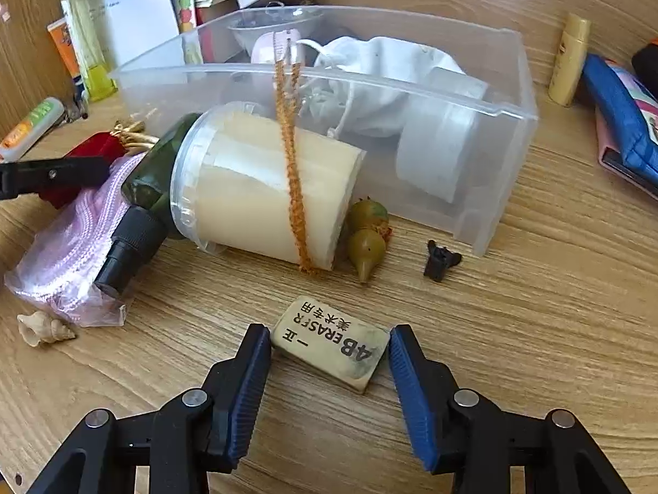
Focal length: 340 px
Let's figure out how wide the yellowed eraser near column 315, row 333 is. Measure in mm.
23 millimetres

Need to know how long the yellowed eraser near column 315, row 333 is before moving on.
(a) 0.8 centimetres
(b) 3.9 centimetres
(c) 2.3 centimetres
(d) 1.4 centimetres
b

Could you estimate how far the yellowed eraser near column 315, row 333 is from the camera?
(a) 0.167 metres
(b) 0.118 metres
b

